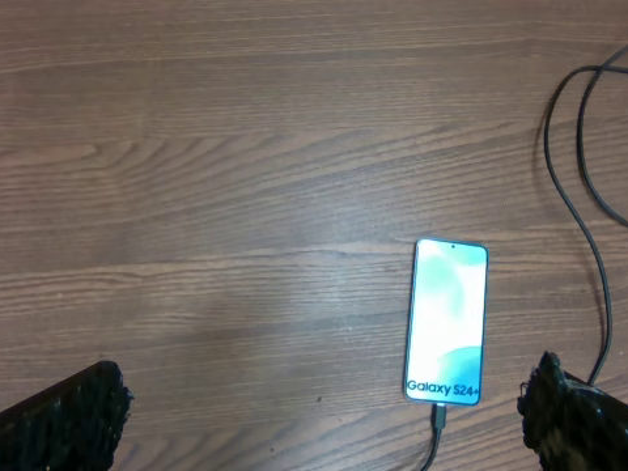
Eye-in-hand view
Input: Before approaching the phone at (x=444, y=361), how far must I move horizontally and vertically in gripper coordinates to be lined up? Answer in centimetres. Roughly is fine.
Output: 11cm right; 22cm down
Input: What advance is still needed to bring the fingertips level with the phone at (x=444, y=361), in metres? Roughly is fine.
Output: about 0.25m
